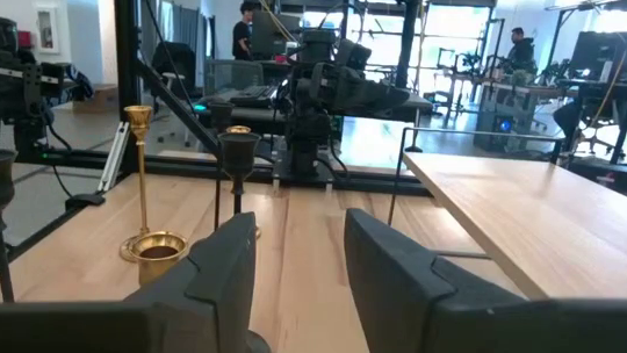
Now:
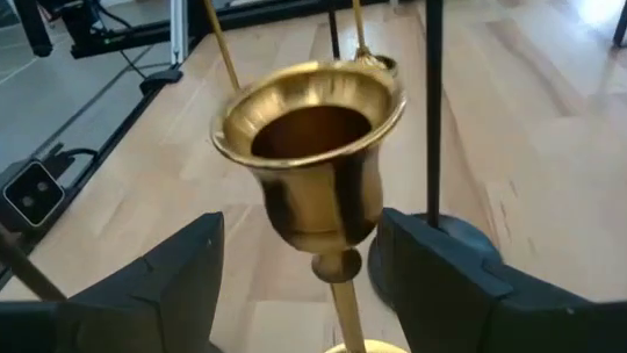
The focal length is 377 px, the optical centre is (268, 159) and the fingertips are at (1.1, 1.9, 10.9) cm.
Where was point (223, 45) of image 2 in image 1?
[143, 186]
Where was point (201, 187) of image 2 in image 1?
[98, 289]
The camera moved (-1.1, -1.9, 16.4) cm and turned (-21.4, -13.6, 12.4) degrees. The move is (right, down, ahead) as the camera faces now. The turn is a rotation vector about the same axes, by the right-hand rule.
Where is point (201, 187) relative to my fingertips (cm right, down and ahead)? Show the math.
In image 1: (98, 289)
Lens distortion: small, but the point shifts too little to triangulate reliably
Estimated depth ≈ 31.7 cm
Right of the camera = (x - centre x) * depth / focal length = (201 - 268) * 31.7 / 377 = -5.6 cm
Down from the camera = (y - centre y) * depth / focal length = (187 - 159) * 31.7 / 377 = 2.4 cm
Offset = (right, down, depth) - fingertips = (-5.6, 2.4, 31.7) - (1.1, 1.9, 10.9) = (-6.7, 0.5, 20.8) cm
Would the fingertips close on that exact spot? no
